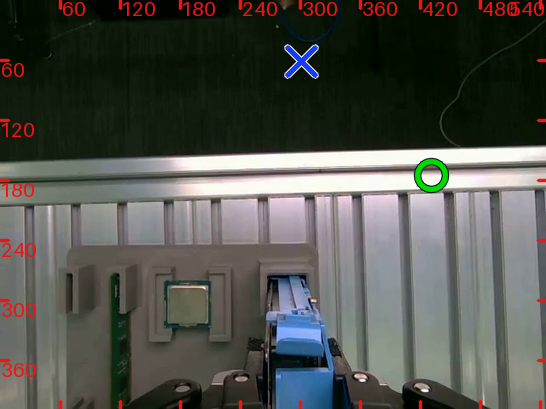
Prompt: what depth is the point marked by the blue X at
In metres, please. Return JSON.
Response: {"value_m": 1.107}

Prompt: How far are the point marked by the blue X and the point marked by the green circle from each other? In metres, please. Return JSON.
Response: {"value_m": 0.937}

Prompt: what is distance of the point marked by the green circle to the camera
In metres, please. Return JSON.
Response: {"value_m": 0.288}

